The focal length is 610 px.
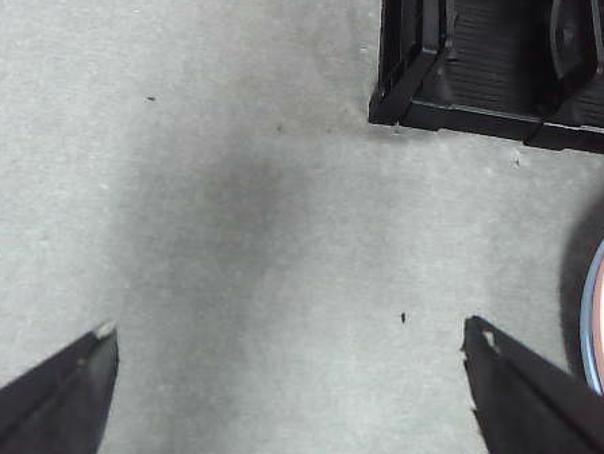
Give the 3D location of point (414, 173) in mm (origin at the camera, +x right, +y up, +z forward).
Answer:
(65, 31, 358)

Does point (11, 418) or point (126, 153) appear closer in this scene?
point (11, 418)

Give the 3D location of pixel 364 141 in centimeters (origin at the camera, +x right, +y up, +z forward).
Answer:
(3.6, 5.0, 35.6)

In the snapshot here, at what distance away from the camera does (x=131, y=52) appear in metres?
0.341

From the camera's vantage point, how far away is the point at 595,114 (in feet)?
1.256

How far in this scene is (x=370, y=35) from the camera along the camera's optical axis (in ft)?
1.236

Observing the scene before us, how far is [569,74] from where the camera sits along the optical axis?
0.337 meters

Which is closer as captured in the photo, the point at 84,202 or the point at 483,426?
the point at 483,426

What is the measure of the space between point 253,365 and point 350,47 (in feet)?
0.646

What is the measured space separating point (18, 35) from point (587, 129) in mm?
329

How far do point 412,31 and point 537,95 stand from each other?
11.0cm

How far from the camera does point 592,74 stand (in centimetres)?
31.3

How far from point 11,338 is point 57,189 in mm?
75

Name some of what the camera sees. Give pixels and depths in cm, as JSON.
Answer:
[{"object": "black dish rack", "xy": [524, 41], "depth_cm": 39.3}]

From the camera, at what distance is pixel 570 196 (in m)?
0.376

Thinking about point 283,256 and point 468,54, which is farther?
point 468,54

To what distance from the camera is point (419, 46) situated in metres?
0.292

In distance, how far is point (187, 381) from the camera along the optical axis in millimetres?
301
